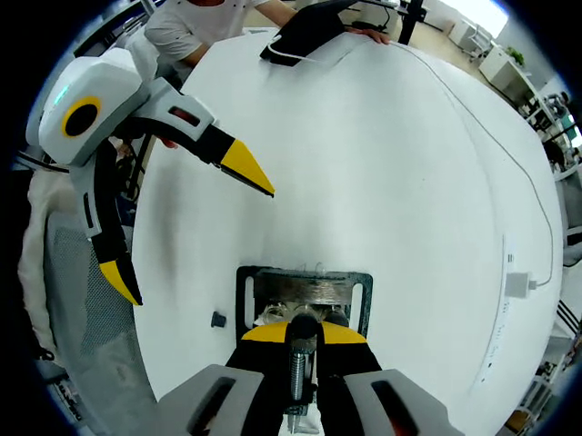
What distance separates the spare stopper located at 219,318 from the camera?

Approx. 17.6 centimeters.

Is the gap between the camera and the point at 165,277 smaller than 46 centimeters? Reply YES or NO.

YES.

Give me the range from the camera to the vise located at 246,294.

Approx. 18.3 centimeters.

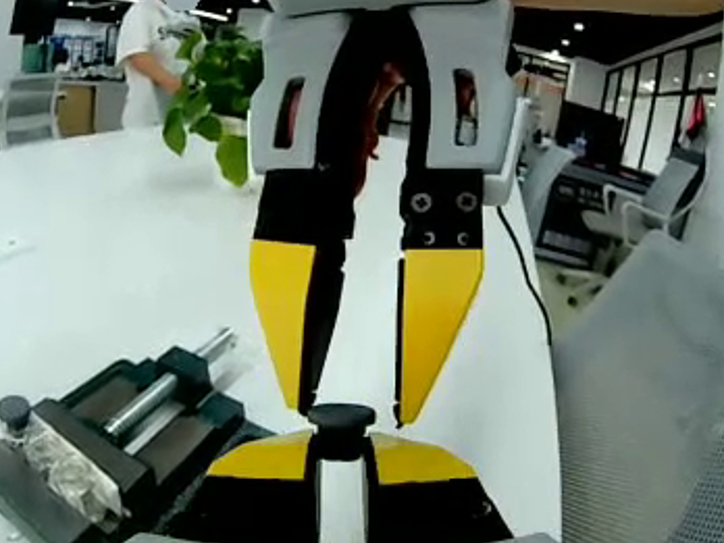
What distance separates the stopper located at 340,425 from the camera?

Approx. 11.6 centimeters.

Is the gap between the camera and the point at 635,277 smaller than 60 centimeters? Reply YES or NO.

YES.

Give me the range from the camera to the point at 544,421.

Approx. 32.1 centimeters.

